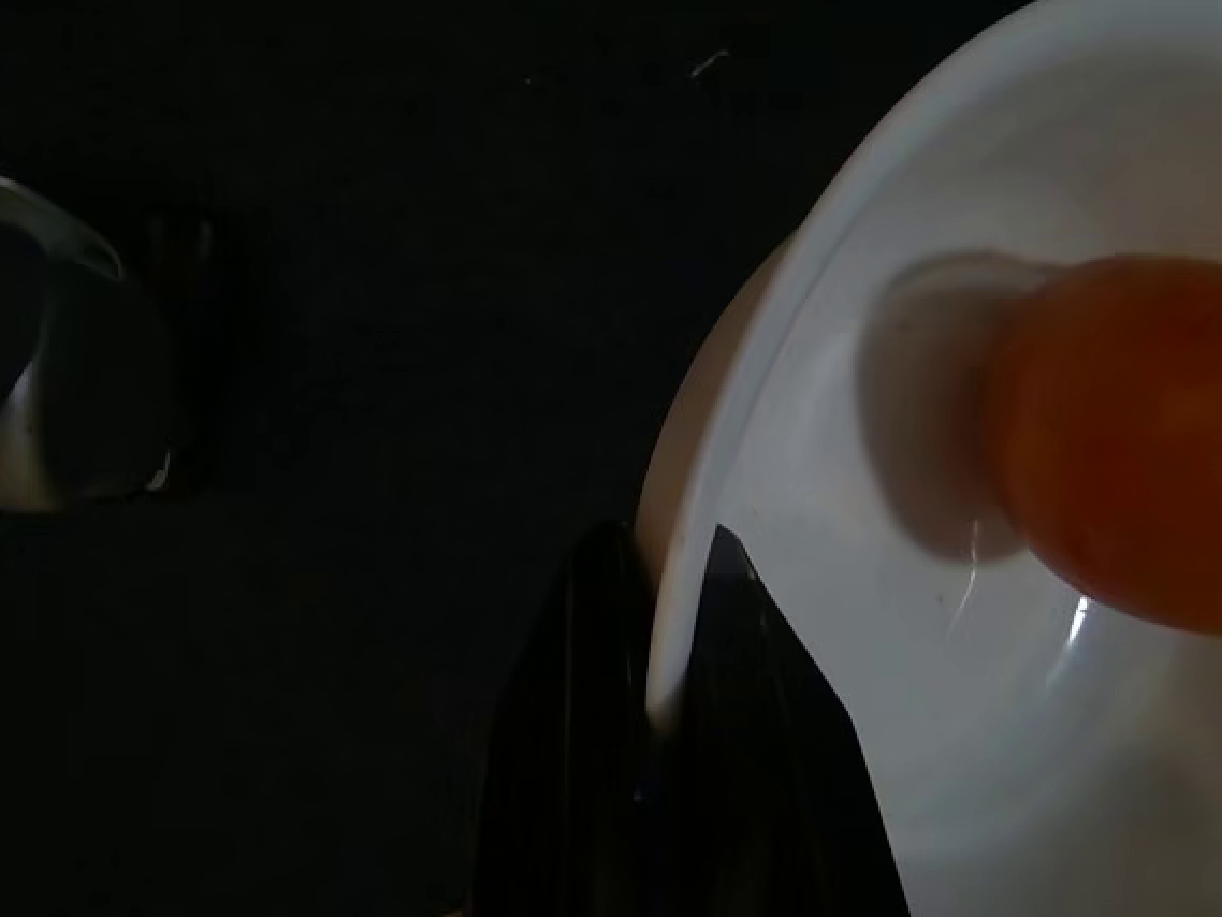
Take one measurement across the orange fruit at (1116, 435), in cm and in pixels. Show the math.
Real size: about 5.2 cm
Opposite edges: (1116, 258), (1116, 606)
Size in pixels = 606 - 258 = 348 px
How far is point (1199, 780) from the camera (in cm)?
14.9
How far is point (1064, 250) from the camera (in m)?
0.128
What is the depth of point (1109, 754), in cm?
15.3
